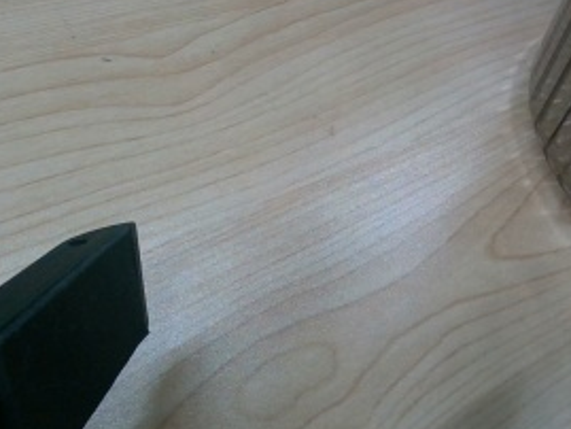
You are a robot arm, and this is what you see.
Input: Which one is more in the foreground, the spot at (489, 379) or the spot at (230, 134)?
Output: The spot at (489, 379)
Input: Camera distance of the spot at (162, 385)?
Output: 10.4 cm
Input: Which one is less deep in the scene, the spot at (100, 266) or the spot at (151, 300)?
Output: The spot at (100, 266)
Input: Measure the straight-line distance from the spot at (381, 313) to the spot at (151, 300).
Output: 5.7 cm
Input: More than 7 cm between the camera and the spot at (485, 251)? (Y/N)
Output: Y
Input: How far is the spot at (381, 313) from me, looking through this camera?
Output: 11.4 cm
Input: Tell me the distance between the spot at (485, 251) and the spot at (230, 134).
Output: 8.4 cm
